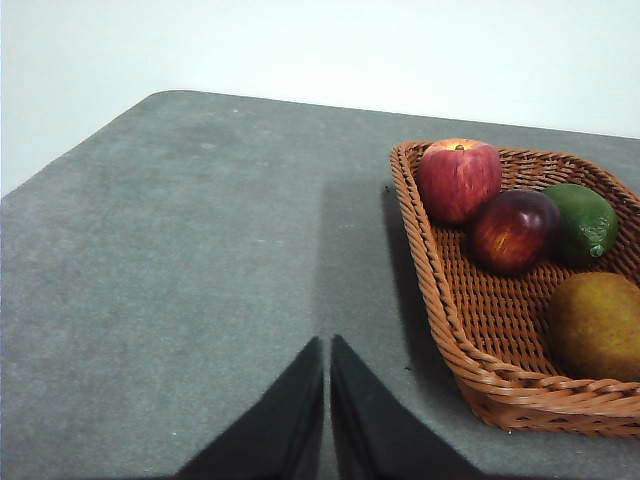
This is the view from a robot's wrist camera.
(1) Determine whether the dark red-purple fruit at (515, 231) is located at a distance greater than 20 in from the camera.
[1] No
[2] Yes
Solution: 1
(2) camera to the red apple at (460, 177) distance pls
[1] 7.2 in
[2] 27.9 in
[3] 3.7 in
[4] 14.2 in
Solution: 4
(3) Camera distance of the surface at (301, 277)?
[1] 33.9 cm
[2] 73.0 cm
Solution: 1
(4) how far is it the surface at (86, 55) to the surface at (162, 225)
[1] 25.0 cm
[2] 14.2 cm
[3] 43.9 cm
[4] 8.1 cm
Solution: 3
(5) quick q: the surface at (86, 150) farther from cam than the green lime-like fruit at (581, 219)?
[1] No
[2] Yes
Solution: 2
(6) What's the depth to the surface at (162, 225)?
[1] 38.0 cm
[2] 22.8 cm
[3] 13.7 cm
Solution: 1
